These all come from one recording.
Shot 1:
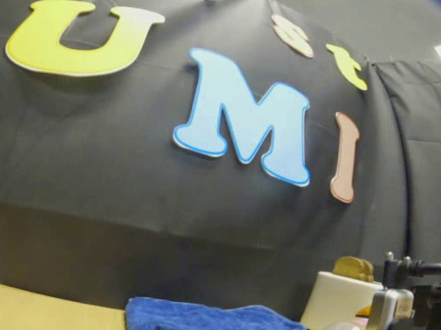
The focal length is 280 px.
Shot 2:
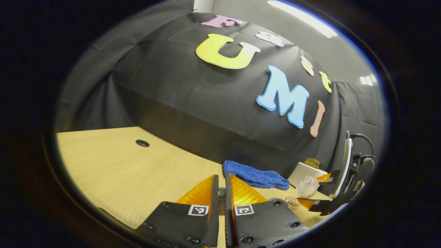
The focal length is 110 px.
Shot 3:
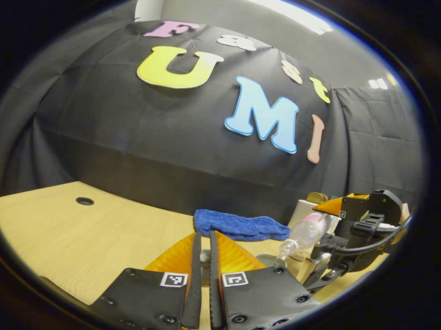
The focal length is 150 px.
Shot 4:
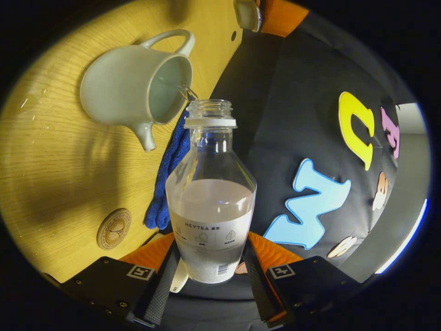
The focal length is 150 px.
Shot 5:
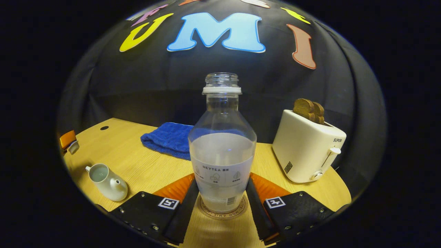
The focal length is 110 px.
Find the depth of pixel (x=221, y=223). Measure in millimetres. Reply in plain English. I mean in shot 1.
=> The distance from the camera to pixel (x=221, y=223) is 565 mm.
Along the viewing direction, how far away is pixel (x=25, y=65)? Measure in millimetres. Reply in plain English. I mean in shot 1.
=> Relative to the camera, pixel (x=25, y=65) sits at a depth of 442 mm.
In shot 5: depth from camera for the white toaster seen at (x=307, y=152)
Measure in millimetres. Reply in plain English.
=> The white toaster seen at (x=307, y=152) has a depth from the camera of 157 mm.
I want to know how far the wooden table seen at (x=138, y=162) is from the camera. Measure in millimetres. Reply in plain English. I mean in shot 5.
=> The camera is separated from the wooden table seen at (x=138, y=162) by 206 mm.
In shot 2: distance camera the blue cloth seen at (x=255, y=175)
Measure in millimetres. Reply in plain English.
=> The blue cloth seen at (x=255, y=175) lies at roughly 425 mm from the camera.
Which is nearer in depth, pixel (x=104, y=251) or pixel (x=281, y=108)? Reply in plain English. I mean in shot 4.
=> Of pixel (x=104, y=251) and pixel (x=281, y=108), the one in front from the camera's view is pixel (x=104, y=251).
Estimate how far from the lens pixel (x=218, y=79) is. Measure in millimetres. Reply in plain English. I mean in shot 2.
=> Pixel (x=218, y=79) appears at a camera distance of 494 mm.
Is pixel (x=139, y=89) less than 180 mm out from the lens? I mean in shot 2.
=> nope
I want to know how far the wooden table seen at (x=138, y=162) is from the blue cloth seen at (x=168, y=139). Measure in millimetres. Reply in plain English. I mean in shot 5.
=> Going straight from the wooden table seen at (x=138, y=162) to the blue cloth seen at (x=168, y=139) covers 120 mm.
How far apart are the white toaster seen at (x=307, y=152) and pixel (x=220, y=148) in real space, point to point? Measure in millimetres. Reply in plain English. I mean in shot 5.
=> The straight-line distance between the white toaster seen at (x=307, y=152) and pixel (x=220, y=148) is 192 mm.
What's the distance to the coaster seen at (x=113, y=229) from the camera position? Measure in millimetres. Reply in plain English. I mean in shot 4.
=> The camera depth at the coaster seen at (x=113, y=229) is 175 mm.
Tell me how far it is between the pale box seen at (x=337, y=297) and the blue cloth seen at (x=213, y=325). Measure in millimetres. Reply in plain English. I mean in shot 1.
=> The real-world distance between the pale box seen at (x=337, y=297) and the blue cloth seen at (x=213, y=325) is approximately 325 mm.
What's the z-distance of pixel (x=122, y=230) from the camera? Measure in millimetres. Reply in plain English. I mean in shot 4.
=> Judging by eye, pixel (x=122, y=230) is 208 mm from the camera.
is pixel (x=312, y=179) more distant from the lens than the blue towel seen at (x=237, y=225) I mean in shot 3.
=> yep
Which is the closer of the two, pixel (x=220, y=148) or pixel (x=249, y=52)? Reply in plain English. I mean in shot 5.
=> Of pixel (x=220, y=148) and pixel (x=249, y=52), the one in front from the camera's view is pixel (x=220, y=148).
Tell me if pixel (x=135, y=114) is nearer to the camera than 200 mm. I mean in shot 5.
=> nope
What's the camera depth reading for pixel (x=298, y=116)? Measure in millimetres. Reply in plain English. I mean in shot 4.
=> From the lens, pixel (x=298, y=116) is about 395 mm away.
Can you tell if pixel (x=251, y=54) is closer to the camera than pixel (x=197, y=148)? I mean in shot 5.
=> nope
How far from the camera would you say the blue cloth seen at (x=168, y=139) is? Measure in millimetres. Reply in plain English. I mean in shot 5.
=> Along the camera's viewing axis, the blue cloth seen at (x=168, y=139) is 285 mm out.
